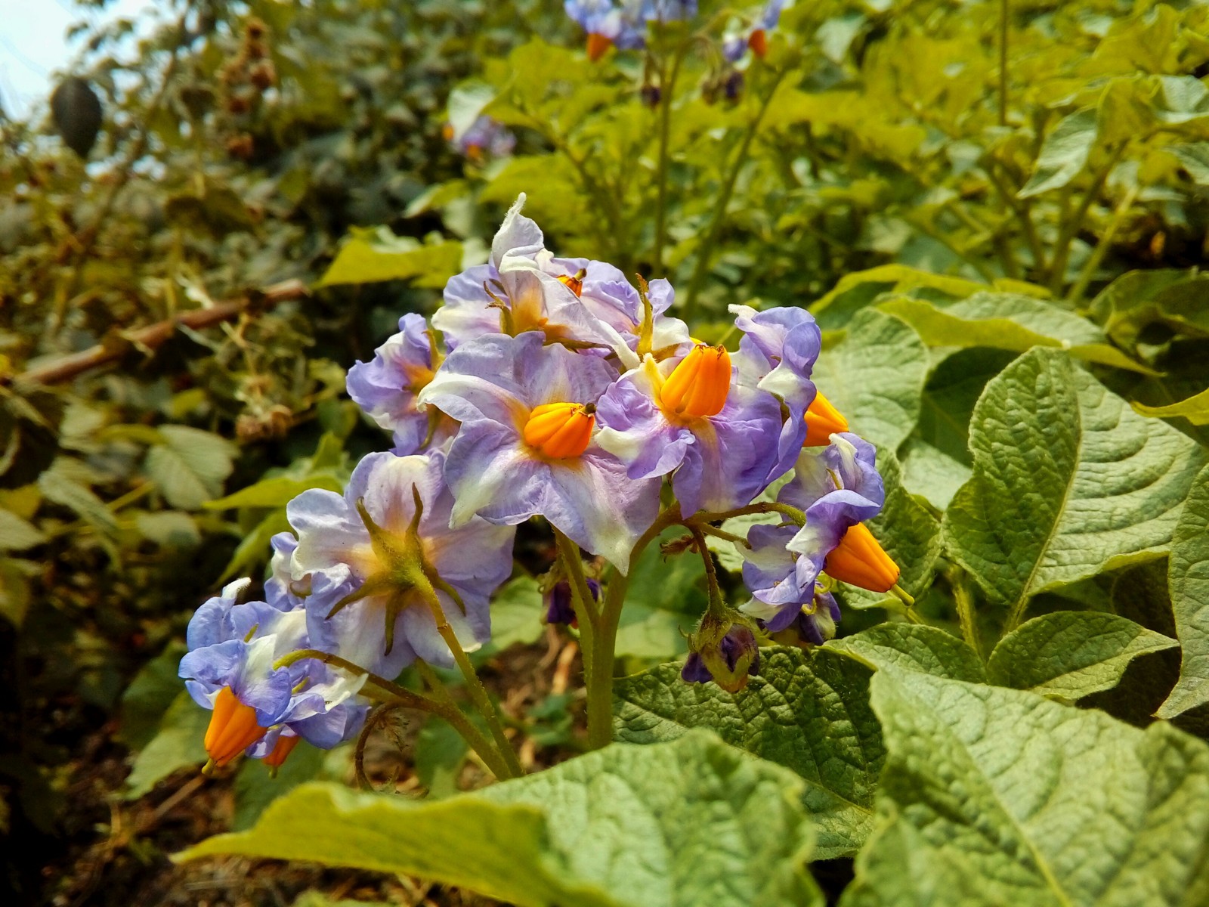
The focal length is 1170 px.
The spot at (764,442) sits 168 millimetres from the camera.
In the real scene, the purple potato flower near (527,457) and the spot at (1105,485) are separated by 99 millimetres, point to point.
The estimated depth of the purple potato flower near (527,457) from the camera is 169 millimetres.
